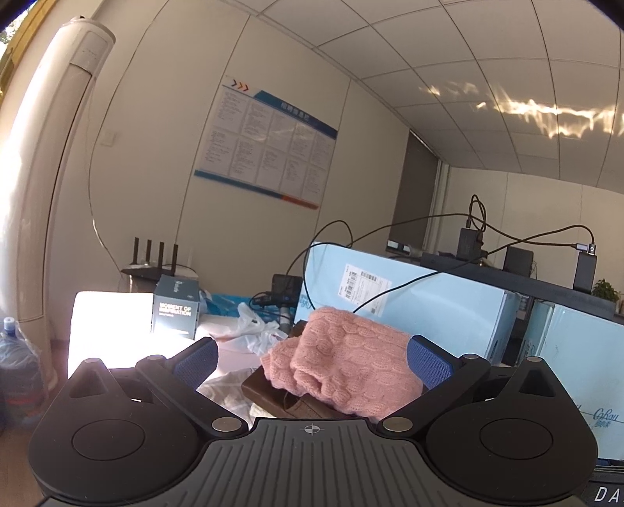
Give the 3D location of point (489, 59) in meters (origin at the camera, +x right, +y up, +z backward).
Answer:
(1.310, 1.553, -1.451)

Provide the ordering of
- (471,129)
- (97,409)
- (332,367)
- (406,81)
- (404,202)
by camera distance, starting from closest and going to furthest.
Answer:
(97,409), (332,367), (406,81), (471,129), (404,202)

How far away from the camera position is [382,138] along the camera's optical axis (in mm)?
2894

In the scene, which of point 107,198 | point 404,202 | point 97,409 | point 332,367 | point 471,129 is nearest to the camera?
point 97,409

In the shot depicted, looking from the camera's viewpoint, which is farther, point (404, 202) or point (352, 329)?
point (404, 202)

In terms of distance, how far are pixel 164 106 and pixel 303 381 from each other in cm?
186.1

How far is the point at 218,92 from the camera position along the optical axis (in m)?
1.669

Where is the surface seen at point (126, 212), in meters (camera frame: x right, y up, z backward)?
(-1.128, 0.339, -1.480)

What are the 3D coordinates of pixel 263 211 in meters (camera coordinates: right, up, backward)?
(-0.379, 0.428, -2.167)

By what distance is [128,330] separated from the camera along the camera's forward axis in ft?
1.803

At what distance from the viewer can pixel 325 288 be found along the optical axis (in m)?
0.665

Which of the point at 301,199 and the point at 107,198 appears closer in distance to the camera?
the point at 107,198

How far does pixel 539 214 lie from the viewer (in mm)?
2968

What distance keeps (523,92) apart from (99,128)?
309.2 centimetres

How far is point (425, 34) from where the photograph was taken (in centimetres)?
147.0

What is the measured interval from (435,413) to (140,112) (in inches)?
77.59

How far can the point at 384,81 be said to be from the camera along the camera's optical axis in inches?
91.21

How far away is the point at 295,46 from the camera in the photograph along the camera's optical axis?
6.328 ft

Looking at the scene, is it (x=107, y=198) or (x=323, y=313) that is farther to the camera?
(x=107, y=198)

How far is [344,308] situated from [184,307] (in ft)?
1.148

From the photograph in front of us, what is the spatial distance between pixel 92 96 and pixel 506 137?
12.217ft

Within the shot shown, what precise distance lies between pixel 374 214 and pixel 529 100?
6.718 ft

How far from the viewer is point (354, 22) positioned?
1.547 metres
